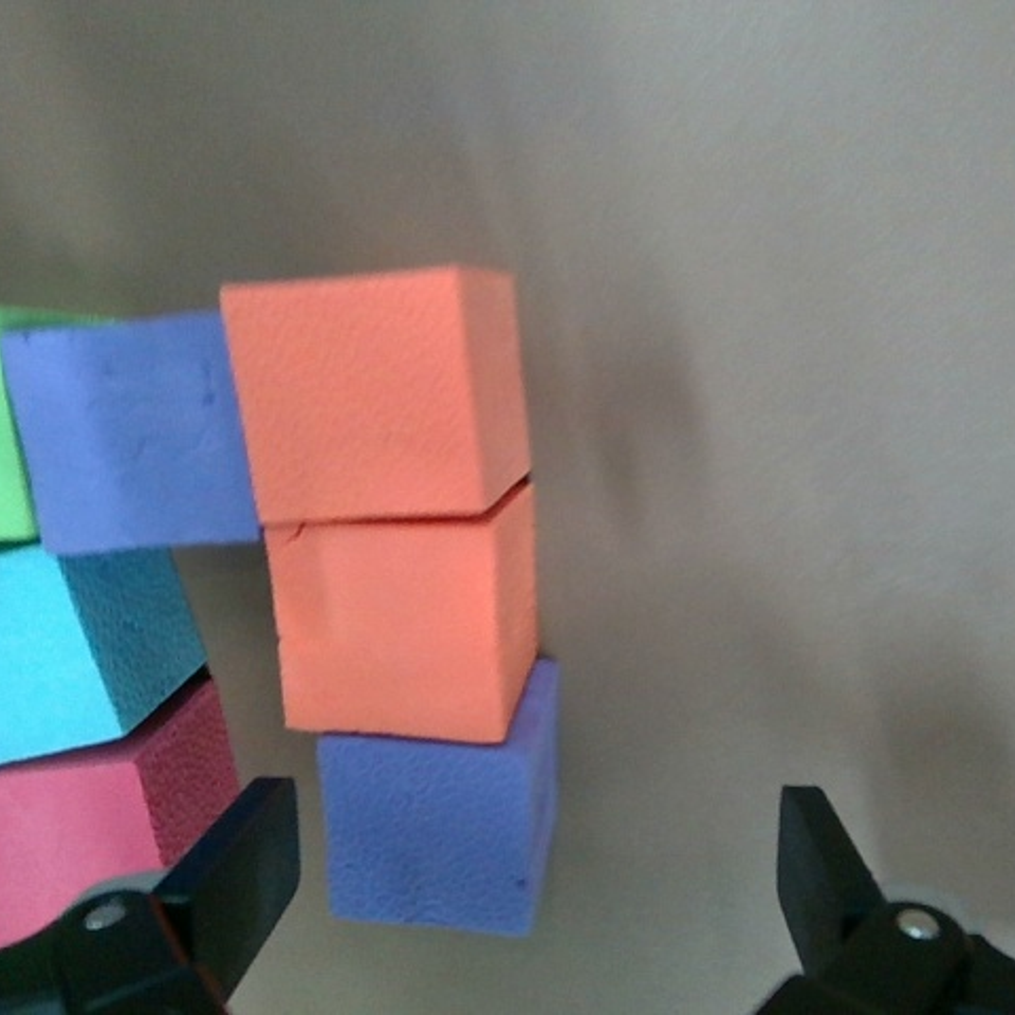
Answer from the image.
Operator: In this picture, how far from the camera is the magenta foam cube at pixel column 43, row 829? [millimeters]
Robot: 238 millimeters
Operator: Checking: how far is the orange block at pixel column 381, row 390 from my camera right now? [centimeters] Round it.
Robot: 20 centimeters
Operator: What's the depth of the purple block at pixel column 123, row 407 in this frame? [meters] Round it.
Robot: 0.21 meters
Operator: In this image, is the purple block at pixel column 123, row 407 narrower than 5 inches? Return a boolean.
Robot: true
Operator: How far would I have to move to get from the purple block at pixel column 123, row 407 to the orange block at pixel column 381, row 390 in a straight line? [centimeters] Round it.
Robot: 7 centimeters
